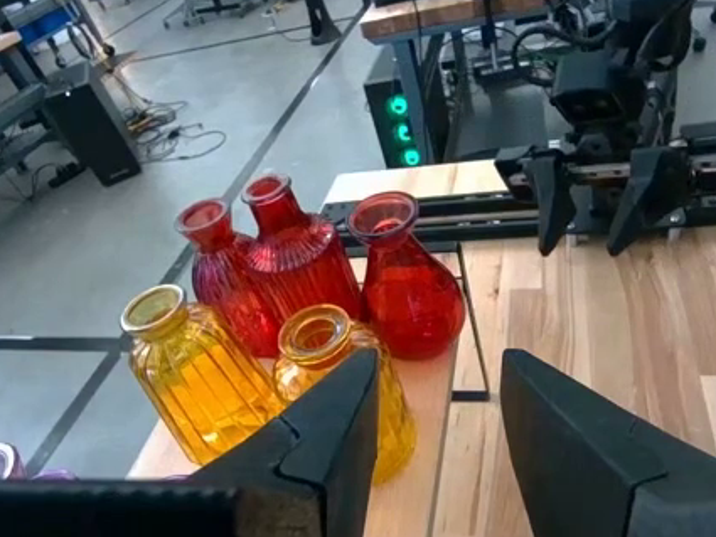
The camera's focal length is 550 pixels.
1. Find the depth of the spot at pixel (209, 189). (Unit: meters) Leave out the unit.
3.082
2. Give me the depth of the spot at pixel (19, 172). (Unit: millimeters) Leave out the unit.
4015
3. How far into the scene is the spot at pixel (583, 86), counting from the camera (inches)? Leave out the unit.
15.1
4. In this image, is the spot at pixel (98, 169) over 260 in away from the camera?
No.
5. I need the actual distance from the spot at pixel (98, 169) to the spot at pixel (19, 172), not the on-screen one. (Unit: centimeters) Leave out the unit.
100.7
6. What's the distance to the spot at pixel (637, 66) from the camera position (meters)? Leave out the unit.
0.390
